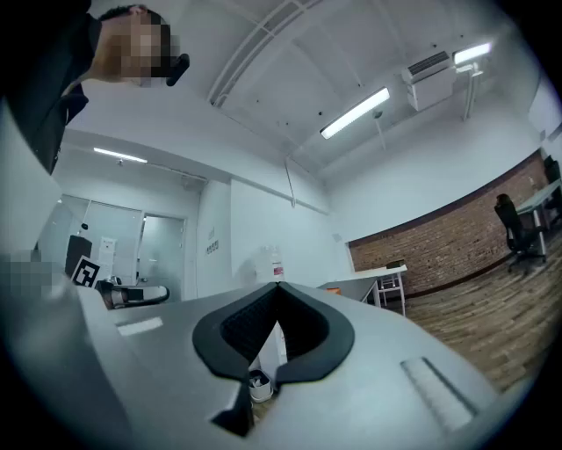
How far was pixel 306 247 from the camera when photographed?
1.851m

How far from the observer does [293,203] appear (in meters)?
1.947

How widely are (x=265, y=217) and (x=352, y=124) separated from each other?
7.033ft

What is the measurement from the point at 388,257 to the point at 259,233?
7.581 feet

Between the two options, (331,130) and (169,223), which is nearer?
(331,130)

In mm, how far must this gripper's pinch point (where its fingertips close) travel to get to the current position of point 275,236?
1407

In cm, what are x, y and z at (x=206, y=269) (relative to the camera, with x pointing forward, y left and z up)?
(159.8, 99.6, -66.9)

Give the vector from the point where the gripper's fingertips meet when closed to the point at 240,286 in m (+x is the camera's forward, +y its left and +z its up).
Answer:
(0.914, 0.332, -0.502)

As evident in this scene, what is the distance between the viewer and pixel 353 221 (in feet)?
8.010

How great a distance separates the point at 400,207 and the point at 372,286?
1.620m

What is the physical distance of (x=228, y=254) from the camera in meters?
1.110

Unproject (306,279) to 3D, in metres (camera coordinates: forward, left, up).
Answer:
(1.618, -0.341, -0.779)

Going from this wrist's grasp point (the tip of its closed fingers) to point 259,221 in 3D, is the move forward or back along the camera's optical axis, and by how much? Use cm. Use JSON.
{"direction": "forward", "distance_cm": 132.0}

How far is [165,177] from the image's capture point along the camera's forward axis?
2337 mm

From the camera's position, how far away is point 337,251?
248.6cm

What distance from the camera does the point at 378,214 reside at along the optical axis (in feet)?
6.888

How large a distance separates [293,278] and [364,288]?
0.772m

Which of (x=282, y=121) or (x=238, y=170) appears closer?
(x=238, y=170)

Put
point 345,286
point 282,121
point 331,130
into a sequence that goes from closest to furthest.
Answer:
point 345,286, point 331,130, point 282,121

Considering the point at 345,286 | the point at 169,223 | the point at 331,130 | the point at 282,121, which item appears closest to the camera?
the point at 345,286

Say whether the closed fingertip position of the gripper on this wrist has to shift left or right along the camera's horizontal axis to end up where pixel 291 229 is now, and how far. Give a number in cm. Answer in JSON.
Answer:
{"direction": "right", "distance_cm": 15.8}

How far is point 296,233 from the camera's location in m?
1.795

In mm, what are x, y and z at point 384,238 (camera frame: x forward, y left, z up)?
(2071, -1904, -346)

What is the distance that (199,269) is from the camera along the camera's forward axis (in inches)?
76.34

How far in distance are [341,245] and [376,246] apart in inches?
26.77

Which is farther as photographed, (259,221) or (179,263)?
(179,263)

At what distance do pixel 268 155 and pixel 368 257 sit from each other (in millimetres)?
2558
